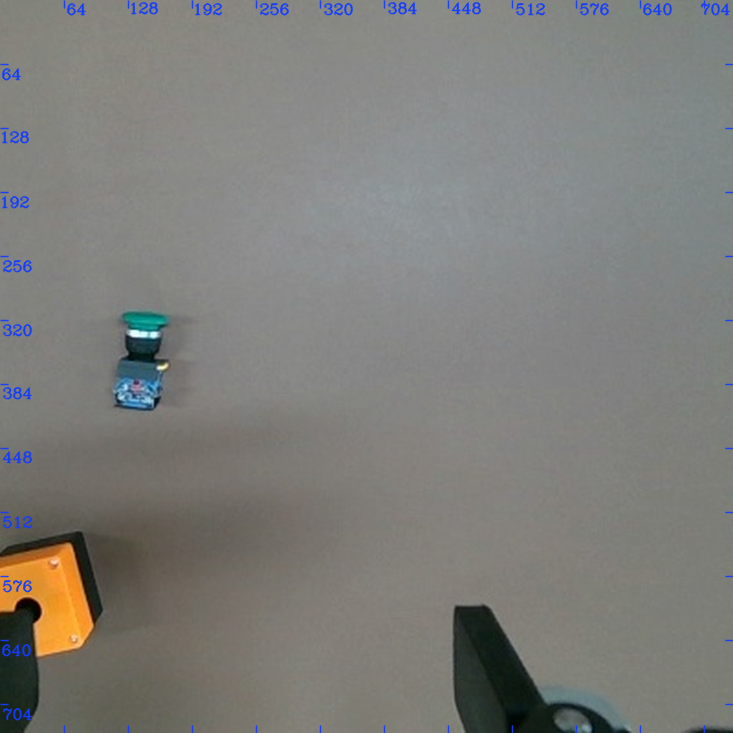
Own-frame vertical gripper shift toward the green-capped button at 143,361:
up
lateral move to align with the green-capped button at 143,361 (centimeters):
left: 10.8
